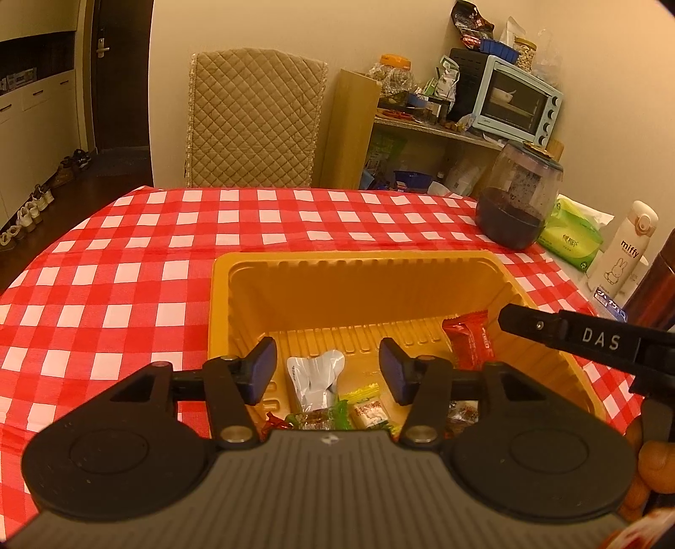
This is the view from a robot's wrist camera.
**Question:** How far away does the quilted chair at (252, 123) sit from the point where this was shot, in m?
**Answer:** approx. 0.90 m

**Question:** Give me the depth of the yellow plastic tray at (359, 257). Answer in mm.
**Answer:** approx. 257 mm

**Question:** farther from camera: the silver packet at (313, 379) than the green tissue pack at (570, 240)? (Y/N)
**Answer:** N

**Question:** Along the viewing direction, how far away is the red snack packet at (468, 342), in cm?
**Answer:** approx. 24 cm

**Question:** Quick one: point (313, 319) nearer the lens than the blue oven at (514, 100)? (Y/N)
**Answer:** Y

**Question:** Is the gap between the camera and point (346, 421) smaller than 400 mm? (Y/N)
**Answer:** Y

